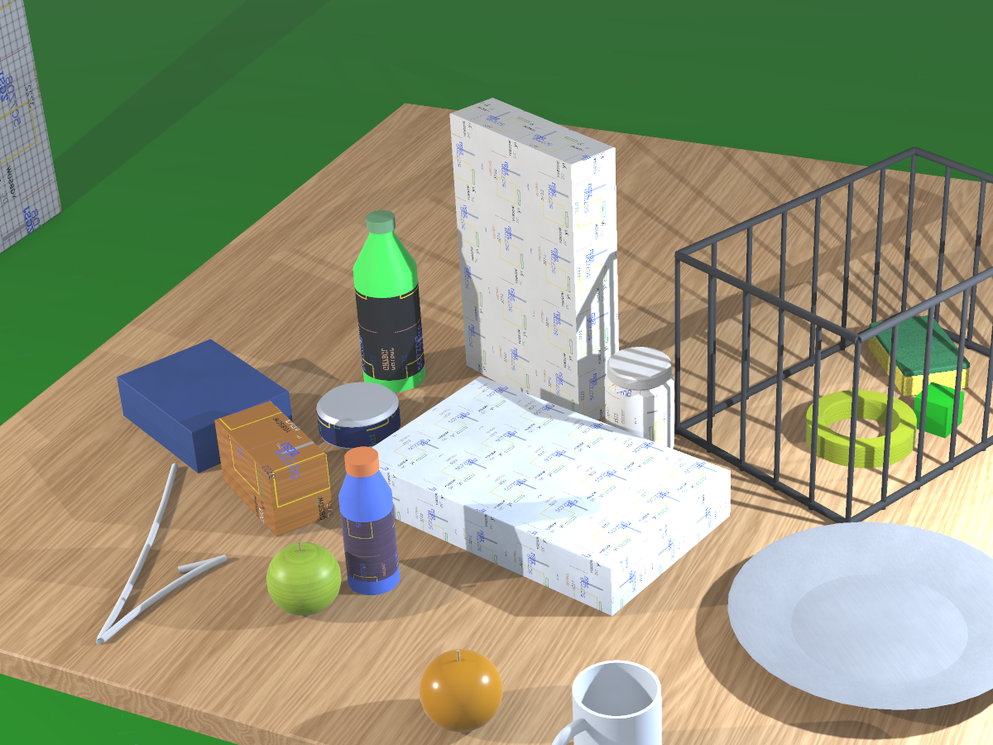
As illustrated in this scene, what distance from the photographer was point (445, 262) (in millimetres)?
2267

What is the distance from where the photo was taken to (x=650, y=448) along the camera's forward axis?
5.891 ft

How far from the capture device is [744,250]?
7.404ft

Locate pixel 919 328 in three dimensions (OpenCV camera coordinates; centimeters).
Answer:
(45.5, -4.8, 201.2)

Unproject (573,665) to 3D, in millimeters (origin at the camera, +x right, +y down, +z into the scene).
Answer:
(66, 251, 1605)

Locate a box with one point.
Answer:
(536, 253)

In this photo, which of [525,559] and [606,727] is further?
[525,559]

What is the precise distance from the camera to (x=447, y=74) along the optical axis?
4944 mm

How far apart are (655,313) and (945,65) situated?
295.0cm

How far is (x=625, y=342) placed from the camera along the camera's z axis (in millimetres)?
2079

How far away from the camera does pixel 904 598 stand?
1655mm

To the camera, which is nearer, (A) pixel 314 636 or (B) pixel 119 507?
(A) pixel 314 636

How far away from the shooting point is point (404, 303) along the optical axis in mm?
1962

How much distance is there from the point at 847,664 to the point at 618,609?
8.22 inches

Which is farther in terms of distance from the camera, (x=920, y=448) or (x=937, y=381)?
(x=937, y=381)

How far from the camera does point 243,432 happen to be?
5.969ft

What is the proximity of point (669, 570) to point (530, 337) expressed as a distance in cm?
33.5

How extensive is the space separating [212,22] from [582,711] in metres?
4.23
